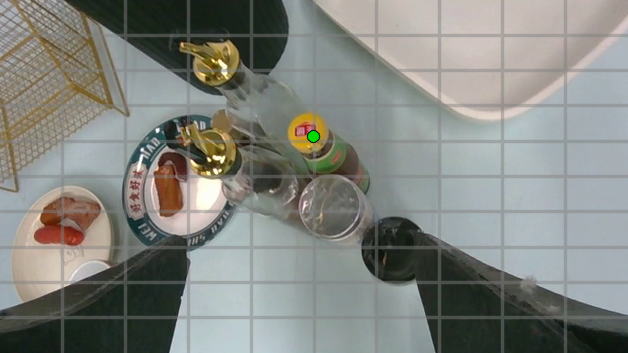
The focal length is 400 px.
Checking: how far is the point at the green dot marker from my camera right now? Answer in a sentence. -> The z-distance from the camera to the point at the green dot marker is 0.321 meters.
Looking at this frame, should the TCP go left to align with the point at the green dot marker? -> No
